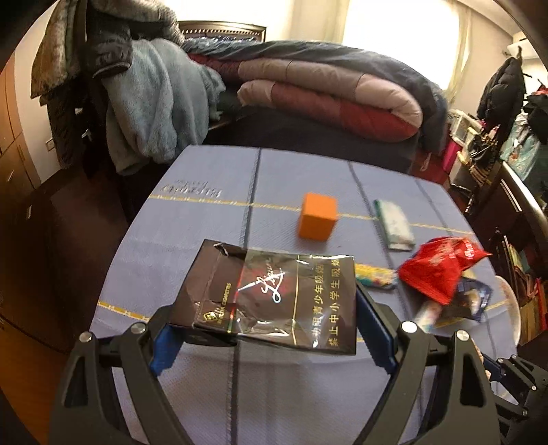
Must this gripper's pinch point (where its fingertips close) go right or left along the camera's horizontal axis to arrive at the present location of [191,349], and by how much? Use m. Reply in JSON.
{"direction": "left", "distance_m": 0.066}

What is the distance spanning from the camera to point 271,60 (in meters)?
0.492

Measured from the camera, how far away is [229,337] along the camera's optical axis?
3.14 inches

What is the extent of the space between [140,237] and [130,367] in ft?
0.643

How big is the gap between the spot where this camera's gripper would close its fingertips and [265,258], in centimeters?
3.1

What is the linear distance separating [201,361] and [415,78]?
2.091 feet

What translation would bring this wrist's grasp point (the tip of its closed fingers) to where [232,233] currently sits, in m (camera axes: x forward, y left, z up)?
(0.094, 0.046, 0.028)

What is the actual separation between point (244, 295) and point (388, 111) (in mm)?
520

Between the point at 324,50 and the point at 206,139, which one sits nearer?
the point at 324,50

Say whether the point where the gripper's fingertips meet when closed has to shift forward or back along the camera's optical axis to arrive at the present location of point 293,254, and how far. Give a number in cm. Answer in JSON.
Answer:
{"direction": "back", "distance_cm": 2.1}

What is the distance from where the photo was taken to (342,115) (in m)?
0.459

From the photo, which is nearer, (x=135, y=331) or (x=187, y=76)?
(x=135, y=331)

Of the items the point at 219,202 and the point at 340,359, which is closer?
the point at 340,359

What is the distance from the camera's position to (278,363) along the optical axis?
0.140 m

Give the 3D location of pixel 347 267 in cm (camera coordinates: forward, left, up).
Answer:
(10.6, -3.8, -2.1)

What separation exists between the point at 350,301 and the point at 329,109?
518 mm

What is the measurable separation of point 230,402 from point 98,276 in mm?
1004

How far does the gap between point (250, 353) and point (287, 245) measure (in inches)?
4.58

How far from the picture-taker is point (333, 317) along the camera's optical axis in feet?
0.286

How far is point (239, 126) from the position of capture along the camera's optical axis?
2.202 feet

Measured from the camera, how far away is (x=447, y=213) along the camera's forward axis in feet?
1.015

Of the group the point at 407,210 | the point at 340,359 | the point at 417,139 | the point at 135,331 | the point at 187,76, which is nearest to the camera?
the point at 135,331

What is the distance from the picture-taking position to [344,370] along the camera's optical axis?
0.137 m

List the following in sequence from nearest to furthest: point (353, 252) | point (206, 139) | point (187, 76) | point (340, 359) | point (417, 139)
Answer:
point (340, 359) < point (353, 252) < point (187, 76) < point (417, 139) < point (206, 139)

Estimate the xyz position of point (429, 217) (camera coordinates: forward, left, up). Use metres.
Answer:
(0.288, -0.264, 0.017)

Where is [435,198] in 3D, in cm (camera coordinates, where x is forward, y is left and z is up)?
(33.8, -32.9, 6.1)

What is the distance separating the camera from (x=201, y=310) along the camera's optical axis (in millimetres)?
83
